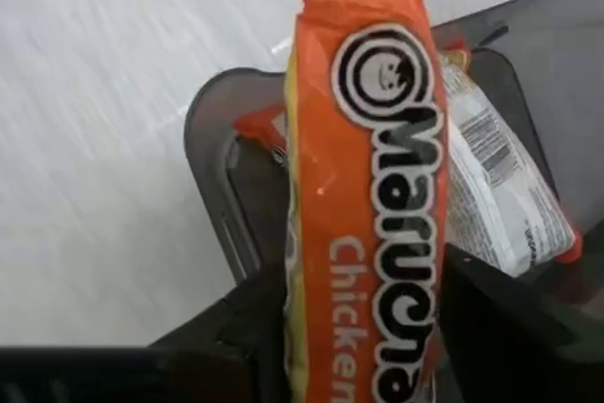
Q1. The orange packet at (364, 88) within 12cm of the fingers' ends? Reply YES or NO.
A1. YES

